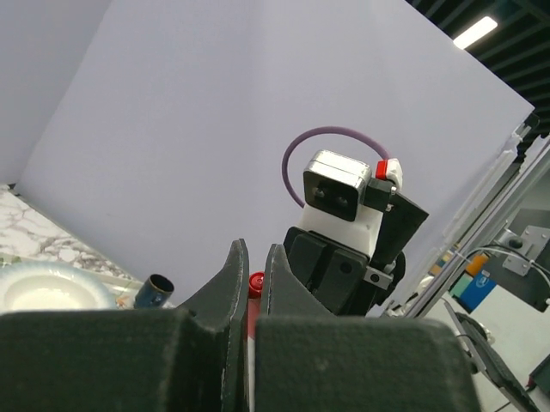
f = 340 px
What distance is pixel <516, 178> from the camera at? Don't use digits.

Twenty-nine inches.

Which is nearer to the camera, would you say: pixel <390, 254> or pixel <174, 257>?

Pixel <390, 254>.

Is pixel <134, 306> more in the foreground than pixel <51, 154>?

Yep.

